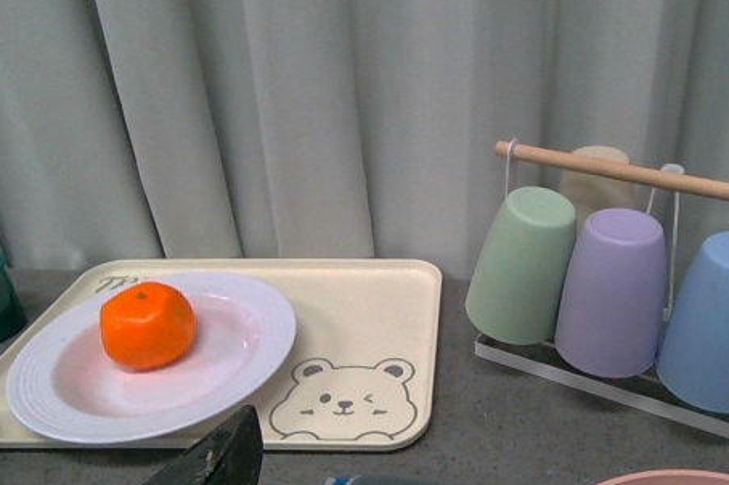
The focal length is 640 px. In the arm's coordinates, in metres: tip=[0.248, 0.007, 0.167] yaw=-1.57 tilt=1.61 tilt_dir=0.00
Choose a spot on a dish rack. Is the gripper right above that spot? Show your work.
Dish rack: at (641, 392)
Where the gripper would land: below the picture
Gap right in the picture ≈ 0.129 m
Gap up in the picture ≈ 0.330 m
Picture right, in the arm's axes = (cos(yaw), sin(yaw)) = (cos(-1.57), sin(-1.57)) = (0.001, -1.000)
Picture up, in the arm's axes = (-sin(yaw), cos(yaw)) = (1.000, 0.001)
Move = gap right × picture right + gap up × picture up = 0.129 × (0.001, -1.000) + 0.330 × (1.000, 0.001) = (0.330, -0.129) m
New position = tip + move = (0.248, 0.007) + (0.330, -0.129) = (0.578, -0.122) m
Length of the move = √(0.330² + (-0.129)²) = 0.354 m
Lined up (within 0.02 m)? 0.354 ≥ 0.02, so no
